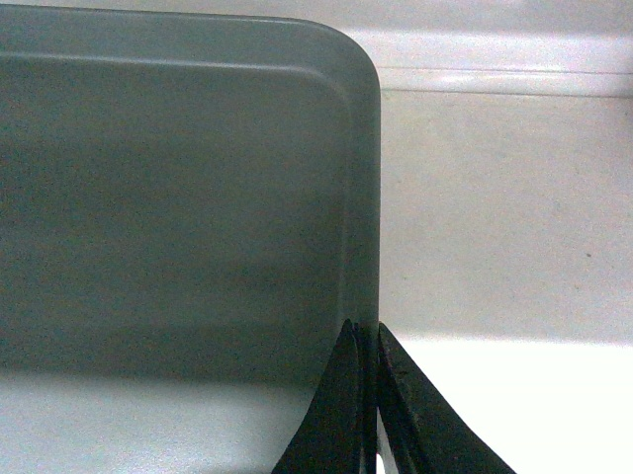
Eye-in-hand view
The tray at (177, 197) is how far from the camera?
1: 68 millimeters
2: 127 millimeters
2
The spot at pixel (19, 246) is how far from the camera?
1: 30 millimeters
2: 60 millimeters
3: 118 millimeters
3
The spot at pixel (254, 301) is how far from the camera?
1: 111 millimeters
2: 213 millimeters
1
